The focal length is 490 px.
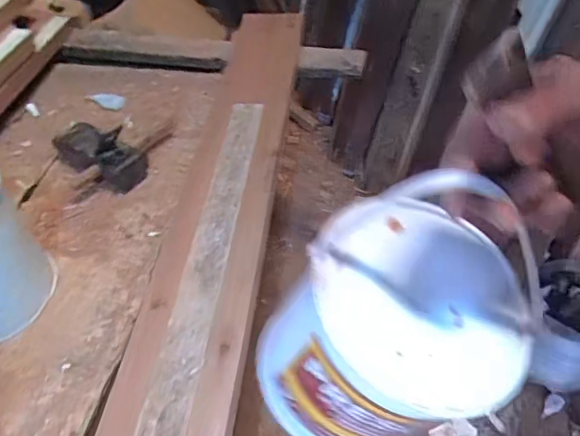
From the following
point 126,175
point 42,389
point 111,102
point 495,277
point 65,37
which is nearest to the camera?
point 495,277

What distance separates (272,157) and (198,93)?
394mm

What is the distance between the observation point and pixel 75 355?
63.8 cm

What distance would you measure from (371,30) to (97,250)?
2.583 ft

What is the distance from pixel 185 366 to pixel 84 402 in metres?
0.159

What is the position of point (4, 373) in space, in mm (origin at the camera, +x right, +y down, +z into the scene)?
(-366, 199, 630)

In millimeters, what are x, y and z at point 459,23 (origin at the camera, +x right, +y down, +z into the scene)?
(399, -458, 1155)

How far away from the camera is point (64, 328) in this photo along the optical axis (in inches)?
26.28

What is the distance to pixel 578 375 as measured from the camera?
1294 mm

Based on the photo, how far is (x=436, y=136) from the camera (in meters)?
1.497

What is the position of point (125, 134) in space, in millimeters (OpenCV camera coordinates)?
(-313, -158, 936)

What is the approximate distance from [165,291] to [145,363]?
89mm

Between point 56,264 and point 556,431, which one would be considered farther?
point 556,431

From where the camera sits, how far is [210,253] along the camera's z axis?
639 mm

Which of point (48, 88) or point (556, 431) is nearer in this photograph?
point (48, 88)

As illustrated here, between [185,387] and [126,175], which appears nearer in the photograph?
[185,387]

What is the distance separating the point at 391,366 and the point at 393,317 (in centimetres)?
3.5

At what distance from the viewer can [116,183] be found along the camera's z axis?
848 mm

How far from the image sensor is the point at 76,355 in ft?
2.096

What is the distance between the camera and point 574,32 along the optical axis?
1091mm

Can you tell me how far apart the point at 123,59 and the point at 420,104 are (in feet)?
2.575

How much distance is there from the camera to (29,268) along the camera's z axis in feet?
2.368

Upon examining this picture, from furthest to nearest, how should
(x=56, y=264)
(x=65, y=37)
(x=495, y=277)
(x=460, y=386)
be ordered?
(x=65, y=37) → (x=56, y=264) → (x=495, y=277) → (x=460, y=386)
